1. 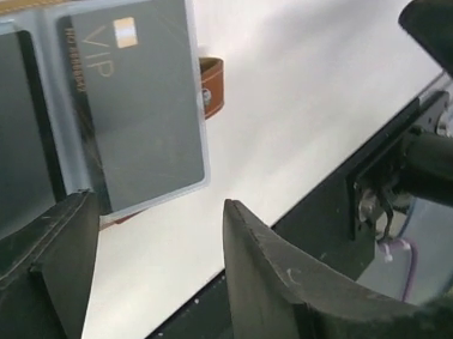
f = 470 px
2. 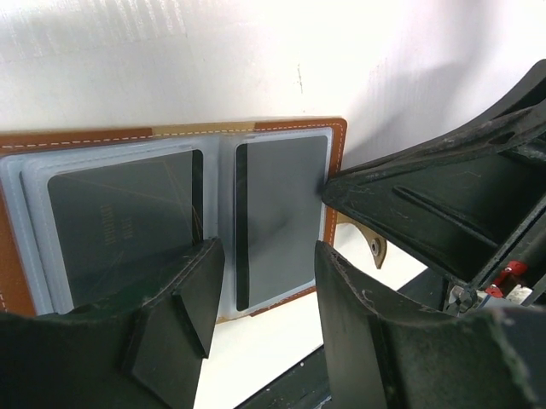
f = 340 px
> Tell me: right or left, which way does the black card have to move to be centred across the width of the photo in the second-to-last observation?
Right
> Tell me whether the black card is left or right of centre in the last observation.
Left
